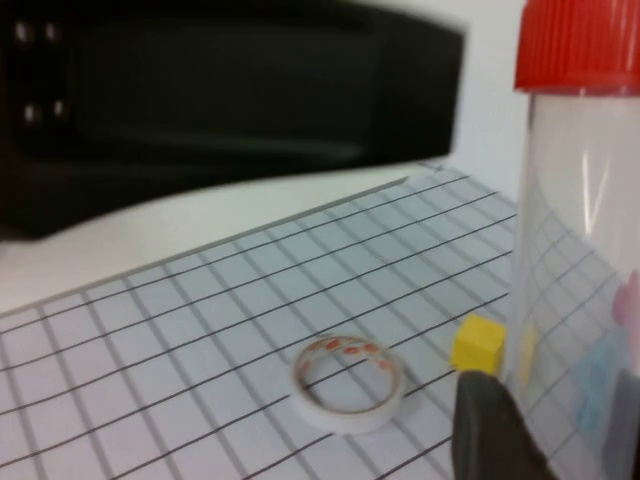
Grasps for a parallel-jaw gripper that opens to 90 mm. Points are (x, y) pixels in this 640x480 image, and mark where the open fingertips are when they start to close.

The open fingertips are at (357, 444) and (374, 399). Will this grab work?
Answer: No

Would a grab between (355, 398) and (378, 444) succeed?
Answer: Yes

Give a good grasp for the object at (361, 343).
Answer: [[375, 384], [417, 387]]

